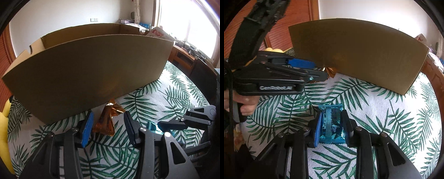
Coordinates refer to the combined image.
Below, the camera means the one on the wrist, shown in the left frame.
Distance from the large open cardboard box at pixel (88,77) to the orange foil snack at pixel (106,122)? Answer: 7.0 cm
Distance from the surface at (144,49) to the blue packet at pixel (151,127)? Answer: 12.8 cm
Distance from the surface at (43,127) to the surface at (60,83)? Answer: 11.5 cm
Distance from the surface at (115,85) to the surface at (36,89)? Answer: 11.1 cm
Distance from the surface at (48,47) to the surface at (126,44)? Answer: 26.3 cm
